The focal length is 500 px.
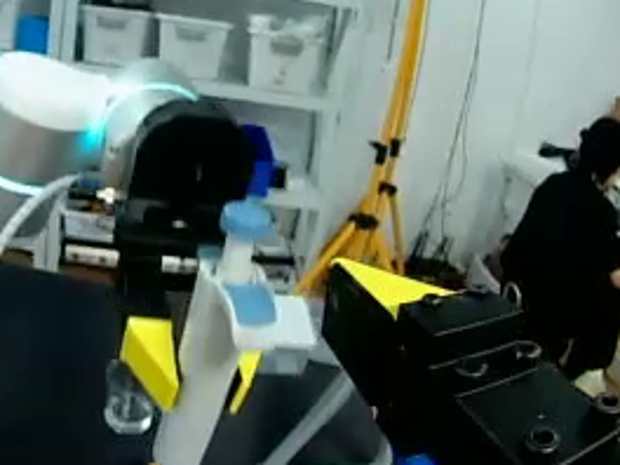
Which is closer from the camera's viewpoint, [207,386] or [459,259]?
[207,386]

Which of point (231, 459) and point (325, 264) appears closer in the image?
point (231, 459)

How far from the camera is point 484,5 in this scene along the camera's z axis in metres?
2.395

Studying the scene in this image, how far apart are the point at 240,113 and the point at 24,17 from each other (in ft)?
3.755

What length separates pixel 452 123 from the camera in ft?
8.557

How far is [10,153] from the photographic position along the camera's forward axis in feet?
1.104

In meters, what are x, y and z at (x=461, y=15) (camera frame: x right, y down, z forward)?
(0.866, -1.060, 2.390)

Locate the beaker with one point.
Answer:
(127, 402)

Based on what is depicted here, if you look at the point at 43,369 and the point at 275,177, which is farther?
the point at 275,177

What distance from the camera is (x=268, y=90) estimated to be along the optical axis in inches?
73.74

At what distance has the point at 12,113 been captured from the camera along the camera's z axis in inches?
12.71

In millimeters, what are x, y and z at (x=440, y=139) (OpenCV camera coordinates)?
(725, -458, 2632)

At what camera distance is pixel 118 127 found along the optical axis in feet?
1.193

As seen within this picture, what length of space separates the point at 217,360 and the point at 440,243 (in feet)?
9.244

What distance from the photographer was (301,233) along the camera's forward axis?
2.506 metres

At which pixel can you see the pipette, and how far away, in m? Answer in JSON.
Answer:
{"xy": [214, 341], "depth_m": 0.182}

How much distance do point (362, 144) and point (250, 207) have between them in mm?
2426

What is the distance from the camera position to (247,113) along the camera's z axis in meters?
2.401

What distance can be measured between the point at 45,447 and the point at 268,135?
212.0cm
